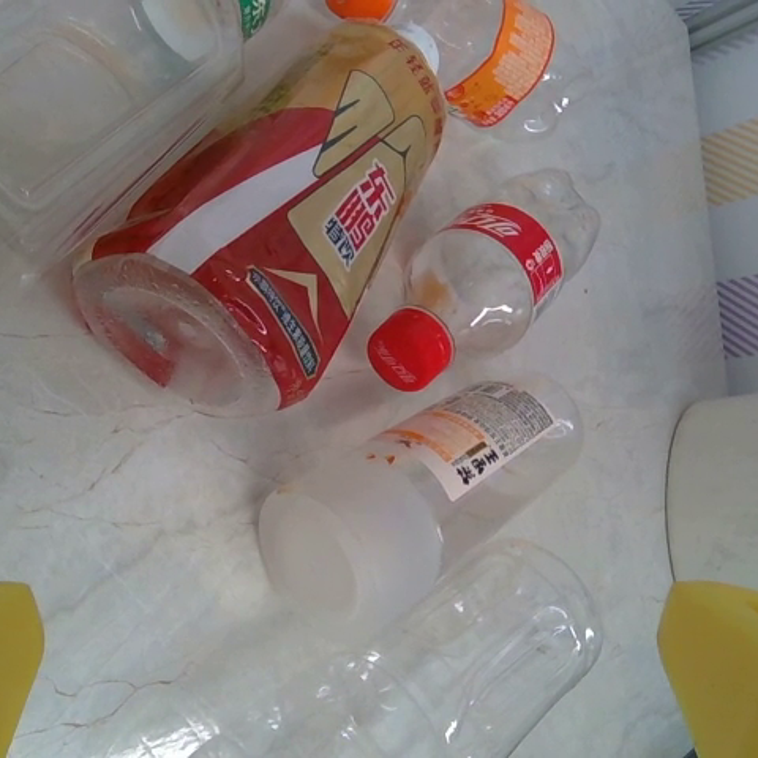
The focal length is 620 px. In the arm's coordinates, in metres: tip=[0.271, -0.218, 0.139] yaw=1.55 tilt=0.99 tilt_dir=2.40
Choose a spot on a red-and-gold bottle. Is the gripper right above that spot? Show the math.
Red-and-gold bottle: pixel (277, 237)
Where the gripper would land: (51, 571)
Offset right in the image ≈ 0.024 m
Offset up in the image ≈ 0.087 m
Image right, in the arm's axes = (cos(yaw), sin(yaw)) = (cos(1.55), sin(1.55)) = (0.021, 1.000)
Image up, in the arm's axes = (-sin(yaw), cos(yaw)) = (-1.000, 0.021)
Move = offset right × image right + offset up × image up = 0.024 × (0.021, 1.000) + 0.087 × (-1.000, 0.021) = (-0.086, 0.026) m
Goal = tip + move = (0.271, -0.218) + (-0.086, 0.026) = (0.185, -0.192) m
Distance to move = √((-0.086)² + 0.026²) = 0.090 m
Lined up (within 0.02 m)? 0.090 ≥ 0.02, so no
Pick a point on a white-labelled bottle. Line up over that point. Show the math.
White-labelled bottle: pixel (417, 491)
Where the gripper would land: (51, 571)
Offset right in the image ≈ 0.096 m
Offset up in the image ≈ 0.023 m
Image right, in the arm's axes = (cos(yaw), sin(yaw)) = (cos(1.55), sin(1.55)) = (0.021, 1.000)
Image up, in the arm's axes = (-sin(yaw), cos(yaw)) = (-1.000, 0.021)
Move = offset right × image right + offset up × image up = 0.096 × (0.021, 1.000) + 0.023 × (-1.000, 0.021) = (-0.021, 0.096) m
Goal = tip + move = (0.271, -0.218) + (-0.021, 0.096) = (0.250, -0.122) m
Distance to move = √((-0.021)² + 0.096²) = 0.098 m
Lined up to begin with (within 0.02 m)? 0.098 ≥ 0.02, so no
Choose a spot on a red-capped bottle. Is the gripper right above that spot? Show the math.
Red-capped bottle: pixel (488, 277)
Where the gripper would land: (51, 571)
Offset right in the image ≈ 0.137 m
Offset up in the image ≈ 0.109 m
Image right, in the arm's axes = (cos(yaw), sin(yaw)) = (cos(1.55), sin(1.55)) = (0.021, 1.000)
Image up, in the arm's axes = (-sin(yaw), cos(yaw)) = (-1.000, 0.021)
Move = offset right × image right + offset up × image up = 0.137 × (0.021, 1.000) + 0.109 × (-1.000, 0.021) = (-0.106, 0.139) m
Goal = tip + move = (0.271, -0.218) + (-0.106, 0.139) = (0.165, -0.079) m
Distance to move = √((-0.106)² + 0.139²) = 0.175 m
Lined up (within 0.02 m)? 0.175 ≥ 0.02, so no
